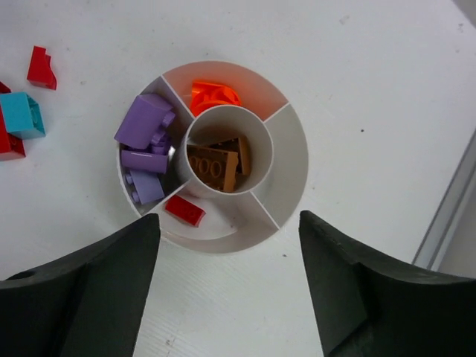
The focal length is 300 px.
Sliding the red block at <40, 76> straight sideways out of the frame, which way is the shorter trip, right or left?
Left.

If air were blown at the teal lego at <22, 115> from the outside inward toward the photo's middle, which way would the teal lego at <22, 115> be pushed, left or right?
Right.

